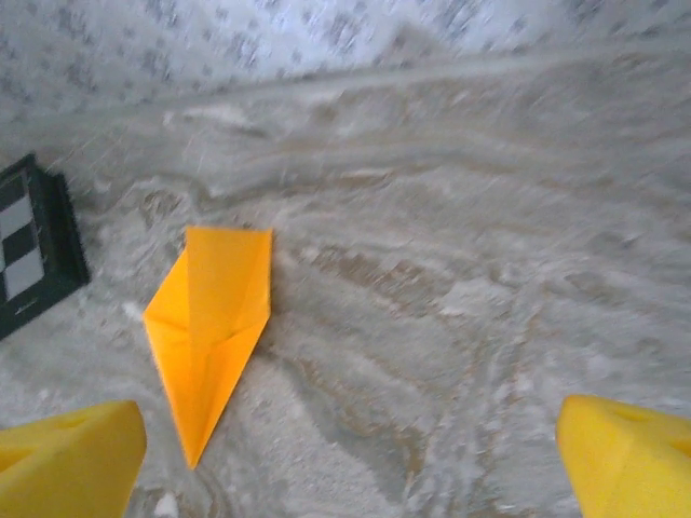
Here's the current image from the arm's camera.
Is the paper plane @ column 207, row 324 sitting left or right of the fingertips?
Left

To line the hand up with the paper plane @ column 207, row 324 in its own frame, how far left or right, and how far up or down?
0.116 meters left, 0.126 meters down

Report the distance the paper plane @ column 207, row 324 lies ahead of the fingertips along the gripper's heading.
0.224 meters

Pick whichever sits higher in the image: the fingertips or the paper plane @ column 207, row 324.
The paper plane @ column 207, row 324

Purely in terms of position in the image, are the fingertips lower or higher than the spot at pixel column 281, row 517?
Higher

